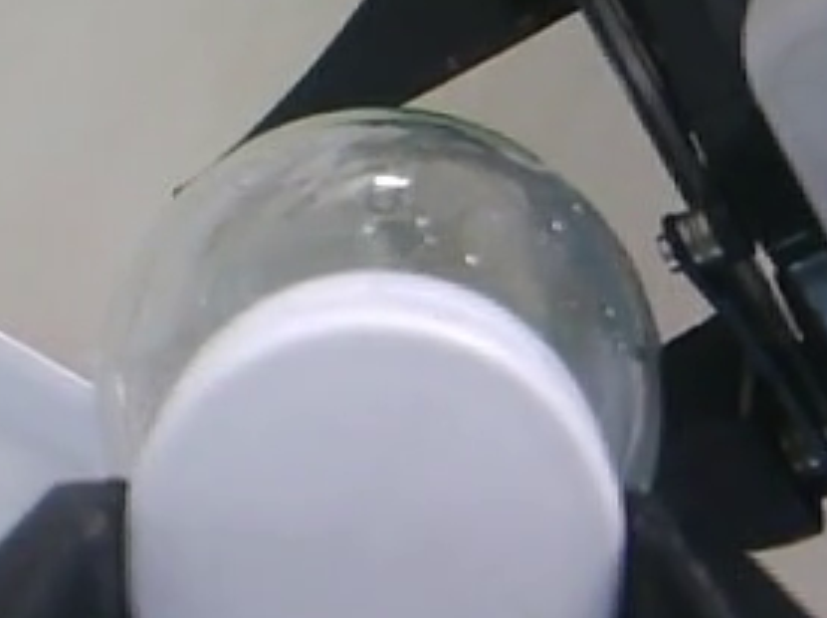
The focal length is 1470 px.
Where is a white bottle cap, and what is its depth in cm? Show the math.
Position in the image: (380, 488)
Edge pixels: (132, 538), (622, 538)
Size in pixels = 622 - 132 = 490 px
Physical size: about 3.5 cm
Depth = focal length * physical size / size in pixels = 1470 * 3.5 / 490 = 10.5 cm
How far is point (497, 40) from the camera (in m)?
0.20
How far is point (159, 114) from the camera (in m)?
0.34
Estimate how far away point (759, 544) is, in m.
0.21
